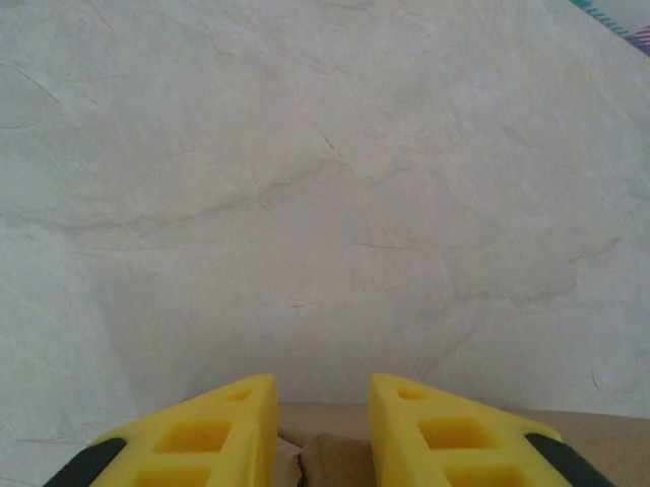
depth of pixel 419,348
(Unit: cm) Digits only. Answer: 29.4
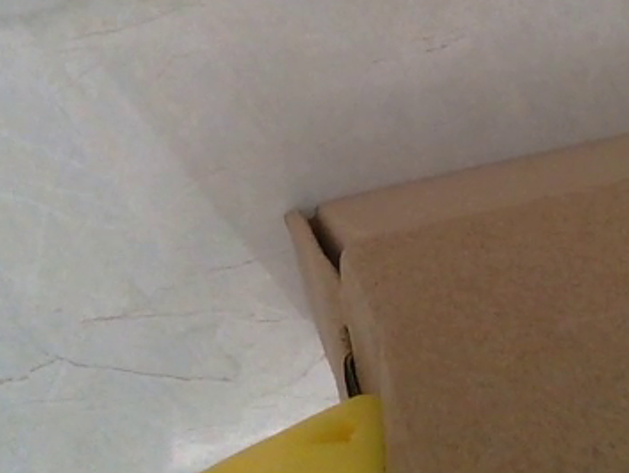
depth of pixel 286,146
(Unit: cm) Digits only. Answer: 24.9
